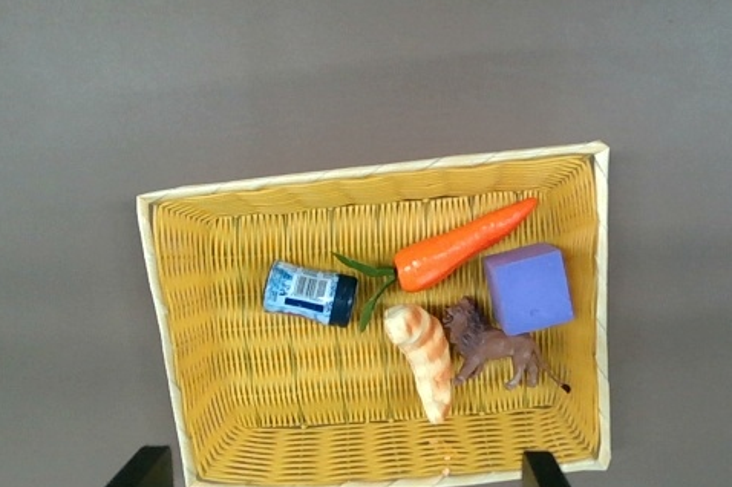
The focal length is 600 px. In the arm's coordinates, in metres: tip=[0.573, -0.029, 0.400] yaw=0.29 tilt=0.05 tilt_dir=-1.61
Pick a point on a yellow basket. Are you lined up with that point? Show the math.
Yellow basket: at (291, 406)
Where the gripper would land: (384, 241)
Offset right in the image ≈ -0.094 m
Offset up in the image ≈ -0.164 m
Image right, in the arm's axes = (cos(yaw), sin(yaw)) = (cos(0.29), sin(0.29)) = (0.958, 0.286)
Image up, in the arm's axes = (-sin(yaw), cos(yaw)) = (-0.286, 0.958)
Move = offset right × image right + offset up × image up = -0.094 × (0.958, 0.286) + (-0.164) × (-0.286, 0.958) = (-0.043, -0.184) m
Goal = tip + move = (0.573, -0.029) + (-0.043, -0.184) = (0.530, -0.213) m
Length of the move = √((-0.043)² + (-0.184)²) = 0.189 m
Lined up (within 0.02 m)? 0.189 ≥ 0.02, so no
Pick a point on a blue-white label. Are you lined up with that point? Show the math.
Blue-white label: at (302, 291)
Where the gripper would land: (384, 241)
Offset right in the image ≈ -0.071 m
Offset up in the image ≈ -0.038 m
Image right, in the arm's axes = (cos(yaw), sin(yaw)) = (cos(0.29), sin(0.29)) = (0.958, 0.286)
Image up, in the arm's axes = (-sin(yaw), cos(yaw)) = (-0.286, 0.958)
Move = offset right × image right + offset up × image up = -0.071 × (0.958, 0.286) + (-0.038) × (-0.286, 0.958) = (-0.057, -0.057) m
Goal = tip + move = (0.573, -0.029) + (-0.057, -0.057) = (0.516, -0.086) m
Length of the move = √((-0.057)² + (-0.057)²) = 0.081 m
Lined up (within 0.02 m)? 0.081 ≥ 0.02, so no
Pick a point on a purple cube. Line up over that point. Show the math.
Purple cube: at (527, 276)
Where the gripper would land: (384, 241)
Offset right in the image ≈ 0.120 m
Offset up in the image ≈ -0.021 m
Image right, in the arm's axes = (cos(yaw), sin(yaw)) = (cos(0.29), sin(0.29)) = (0.958, 0.286)
Image up, in the arm's axes = (-sin(yaw), cos(yaw)) = (-0.286, 0.958)
Move = offset right × image right + offset up × image up = 0.120 × (0.958, 0.286) + (-0.021) × (-0.286, 0.958) = (0.121, 0.014) m
Goal = tip + move = (0.573, -0.029) + (0.121, 0.014) = (0.694, -0.015) m
Length of the move = √(0.121² + 0.014²) = 0.122 m
Lined up already (within 0.02 m)? 0.122 ≥ 0.02, so no
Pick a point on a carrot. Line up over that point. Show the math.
Carrot: at (431, 259)
Where the gripper would land: (384, 241)
Offset right in the image ≈ 0.041 m
Offset up in the image ≈ -0.012 m
Image right, in the arm's axes = (cos(yaw), sin(yaw)) = (cos(0.29), sin(0.29)) = (0.958, 0.286)
Image up, in the arm's axes = (-sin(yaw), cos(yaw)) = (-0.286, 0.958)
Move = offset right × image right + offset up × image up = 0.041 × (0.958, 0.286) + (-0.012) × (-0.286, 0.958) = (0.043, 0.000) m
Goal = tip + move = (0.573, -0.029) + (0.043, 0.000) = (0.616, -0.029) m
Length of the move = √(0.043² + 0.000²) = 0.043 m
Lined up already (within 0.02 m)? 0.043 ≥ 0.02, so no
